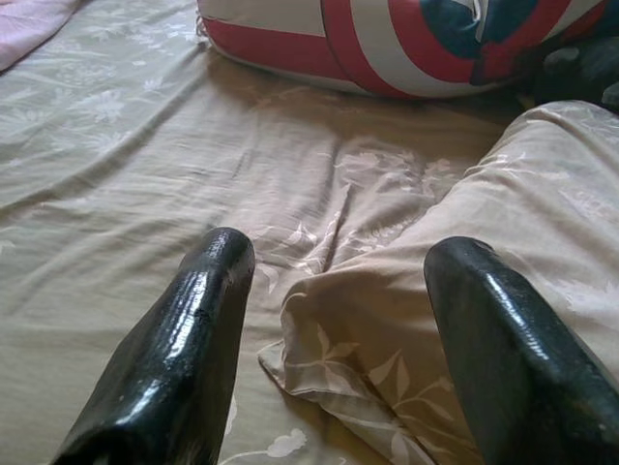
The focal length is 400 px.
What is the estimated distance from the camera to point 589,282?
0.305 m

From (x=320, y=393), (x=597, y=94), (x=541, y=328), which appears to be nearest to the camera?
(x=541, y=328)

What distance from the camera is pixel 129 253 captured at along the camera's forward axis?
15.84 inches

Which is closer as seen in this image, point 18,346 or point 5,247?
point 18,346

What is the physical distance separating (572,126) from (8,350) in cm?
67.8

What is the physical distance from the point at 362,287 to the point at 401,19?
475mm

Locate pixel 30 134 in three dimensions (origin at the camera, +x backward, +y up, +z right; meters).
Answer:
(-0.516, 0.132, -0.373)

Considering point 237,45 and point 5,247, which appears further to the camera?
point 237,45

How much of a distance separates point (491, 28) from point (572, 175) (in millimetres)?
309

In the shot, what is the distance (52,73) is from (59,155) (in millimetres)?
239

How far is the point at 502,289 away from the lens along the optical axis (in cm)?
7.3

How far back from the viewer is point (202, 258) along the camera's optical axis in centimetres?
8.2

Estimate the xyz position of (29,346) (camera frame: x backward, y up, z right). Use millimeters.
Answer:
(-324, -94, -234)

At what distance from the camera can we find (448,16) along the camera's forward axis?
0.589 metres

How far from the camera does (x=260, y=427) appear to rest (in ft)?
0.987

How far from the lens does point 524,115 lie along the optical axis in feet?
1.902

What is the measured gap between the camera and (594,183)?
423 millimetres

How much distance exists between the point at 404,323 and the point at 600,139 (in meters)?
0.412

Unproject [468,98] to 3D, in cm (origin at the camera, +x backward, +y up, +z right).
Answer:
(-71.0, 24.7, 28.8)

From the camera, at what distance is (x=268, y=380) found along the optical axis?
1.077 feet

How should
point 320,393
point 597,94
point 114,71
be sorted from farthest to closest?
point 114,71 → point 597,94 → point 320,393

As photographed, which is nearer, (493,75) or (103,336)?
(103,336)

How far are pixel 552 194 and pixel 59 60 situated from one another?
0.774m
